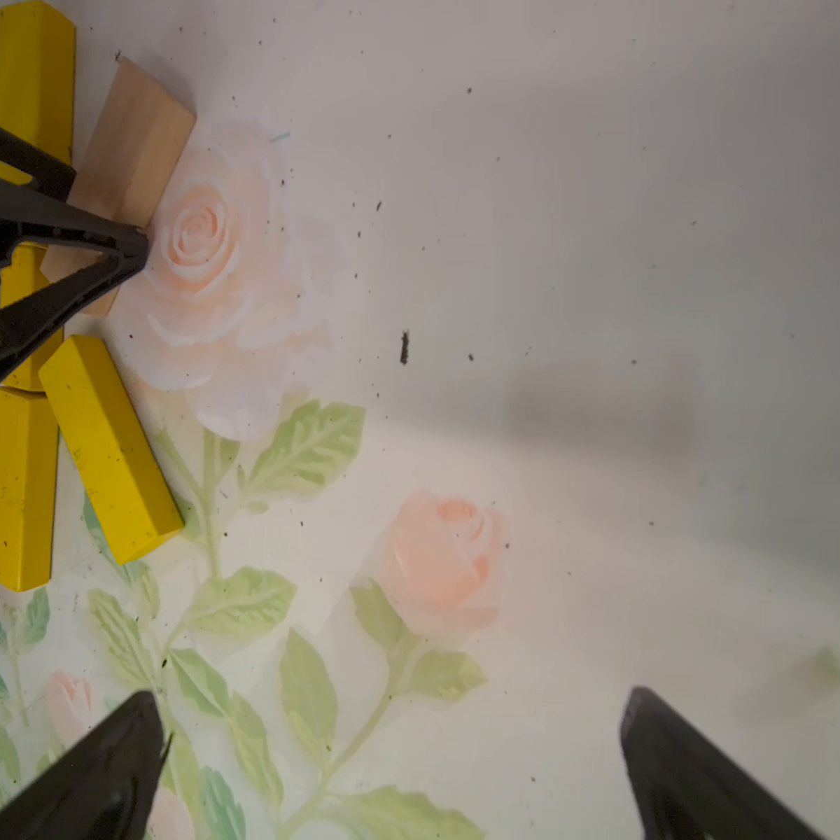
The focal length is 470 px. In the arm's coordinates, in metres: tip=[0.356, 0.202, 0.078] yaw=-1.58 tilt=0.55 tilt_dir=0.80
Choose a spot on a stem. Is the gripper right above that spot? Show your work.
Stem: pixel (399, 657)
Spot straight below the gripper: (476, 580)
Error right in the picture ≈ -0.027 m
Error up in the picture ≈ -0.031 m
Picture right, in the arm's axes = (cos(yaw), sin(yaw)) = (cos(-1.58), sin(-1.58)) = (-0.009, -1.000)
Picture up, in the arm's axes = (-sin(yaw), cos(yaw)) = (1.000, -0.009)
Move = error right * picture right + error up * picture up = -0.027 * (-0.009, -1.000) + (-0.031) * (1.000, -0.009) = (-0.031, 0.027) m
Goal = tip + move = (0.356, 0.202) + (-0.031, 0.027) = (0.325, 0.229) m
Distance to move = sqrt((-0.031)^2 + 0.027^2) = 0.041 m
Lined up (within 0.02 m)? 0.041 >= 0.02, so no
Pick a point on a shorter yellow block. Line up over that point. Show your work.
Shorter yellow block: pixel (82, 383)
Spot straight below the gripper: (476, 580)
Error right in the picture ≈ -0.169 m
Error up in the picture ≈ 0.061 m
Picture right, in the arm's axes = (cos(yaw), sin(yaw)) = (cos(-1.58), sin(-1.58)) = (-0.009, -1.000)
Picture up, in the arm's axes = (-sin(yaw), cos(yaw)) = (1.000, -0.009)
Move = error right * picture right + error up * picture up = -0.169 * (-0.009, -1.000) + 0.061 * (1.000, -0.009) = (0.063, 0.168) m
Goal = tip + move = (0.356, 0.202) + (0.063, 0.168) = (0.419, 0.370) m
Distance to move = sqrt(0.063^2 + 0.168^2) = 0.179 m
Lined up already (within 0.02 m)? 0.179 >= 0.02, so no
